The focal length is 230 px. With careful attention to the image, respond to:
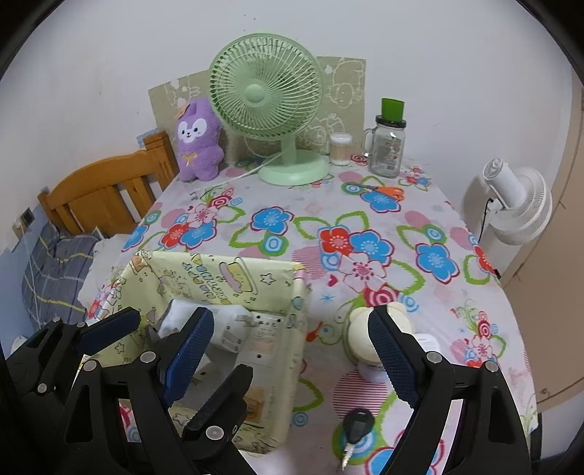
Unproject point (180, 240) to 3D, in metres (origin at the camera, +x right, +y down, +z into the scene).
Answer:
(-0.201, -0.019, 0.378)

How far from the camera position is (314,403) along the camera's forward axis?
0.188m

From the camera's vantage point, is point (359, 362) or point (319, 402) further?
point (359, 362)

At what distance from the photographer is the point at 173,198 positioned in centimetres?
48.9

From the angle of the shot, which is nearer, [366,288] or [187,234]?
[366,288]

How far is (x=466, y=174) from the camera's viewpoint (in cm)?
57.4

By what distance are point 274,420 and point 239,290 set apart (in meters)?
0.137

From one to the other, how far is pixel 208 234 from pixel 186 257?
181 millimetres

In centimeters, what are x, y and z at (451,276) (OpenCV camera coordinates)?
(24.3, 3.9, 27.4)

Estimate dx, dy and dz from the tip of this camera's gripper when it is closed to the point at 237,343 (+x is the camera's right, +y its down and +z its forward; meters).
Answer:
(-0.053, 0.055, 0.075)

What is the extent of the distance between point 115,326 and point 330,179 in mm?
473

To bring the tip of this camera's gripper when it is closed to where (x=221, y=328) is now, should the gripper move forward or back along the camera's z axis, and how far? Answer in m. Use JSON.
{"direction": "forward", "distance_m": 0.071}

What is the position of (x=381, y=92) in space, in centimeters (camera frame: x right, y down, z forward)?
(23.8, -41.2, 44.4)

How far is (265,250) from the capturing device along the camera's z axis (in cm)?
34.0

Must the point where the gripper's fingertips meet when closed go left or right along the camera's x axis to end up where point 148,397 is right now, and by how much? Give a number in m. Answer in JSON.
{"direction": "left", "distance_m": 0.046}

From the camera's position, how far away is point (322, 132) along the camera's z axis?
545 mm

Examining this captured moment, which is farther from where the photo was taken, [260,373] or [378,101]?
[378,101]

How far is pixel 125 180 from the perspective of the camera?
1.954ft

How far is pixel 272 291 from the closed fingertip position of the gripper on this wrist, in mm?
87

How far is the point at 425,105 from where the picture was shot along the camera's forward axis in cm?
44.6

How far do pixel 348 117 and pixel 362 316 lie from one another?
0.511 metres

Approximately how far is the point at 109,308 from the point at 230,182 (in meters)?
0.406

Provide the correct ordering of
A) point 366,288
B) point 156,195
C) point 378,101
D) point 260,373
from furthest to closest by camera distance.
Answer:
point 156,195 > point 378,101 > point 366,288 > point 260,373

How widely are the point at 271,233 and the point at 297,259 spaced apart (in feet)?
0.230

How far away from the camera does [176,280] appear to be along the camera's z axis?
233 mm

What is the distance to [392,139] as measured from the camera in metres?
0.411

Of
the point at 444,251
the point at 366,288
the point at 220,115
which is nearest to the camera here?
the point at 366,288
